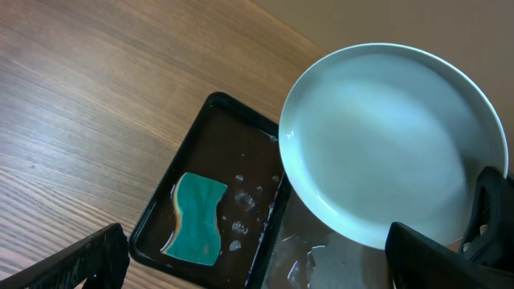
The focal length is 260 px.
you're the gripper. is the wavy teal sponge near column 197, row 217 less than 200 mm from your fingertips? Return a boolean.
false
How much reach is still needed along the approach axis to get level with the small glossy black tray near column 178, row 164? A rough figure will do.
about 27 cm
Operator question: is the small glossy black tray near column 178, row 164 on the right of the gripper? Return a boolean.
false
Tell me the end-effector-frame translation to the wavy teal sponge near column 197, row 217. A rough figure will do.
8 cm left, 18 cm down, 21 cm forward
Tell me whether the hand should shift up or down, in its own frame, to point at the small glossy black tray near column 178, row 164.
down
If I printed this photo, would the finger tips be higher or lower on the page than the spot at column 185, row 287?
higher
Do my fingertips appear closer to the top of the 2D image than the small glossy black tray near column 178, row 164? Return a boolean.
false
